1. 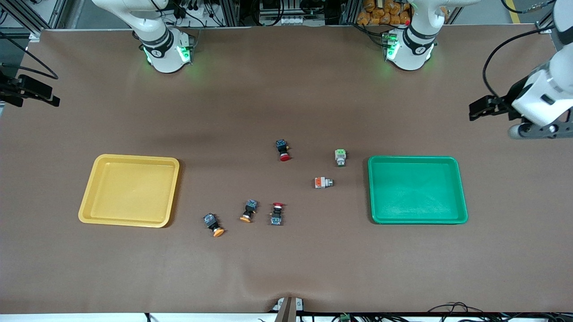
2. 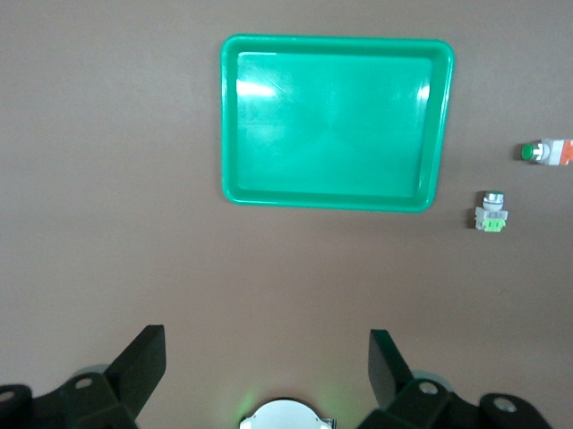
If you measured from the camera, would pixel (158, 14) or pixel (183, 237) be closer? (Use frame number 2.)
The closer one is pixel (158, 14).
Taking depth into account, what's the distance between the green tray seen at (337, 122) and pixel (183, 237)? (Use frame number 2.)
Best guess: 0.323 m.
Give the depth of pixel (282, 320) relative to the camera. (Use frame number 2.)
It's 0.644 m away.
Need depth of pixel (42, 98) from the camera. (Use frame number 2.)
0.550 m or so.
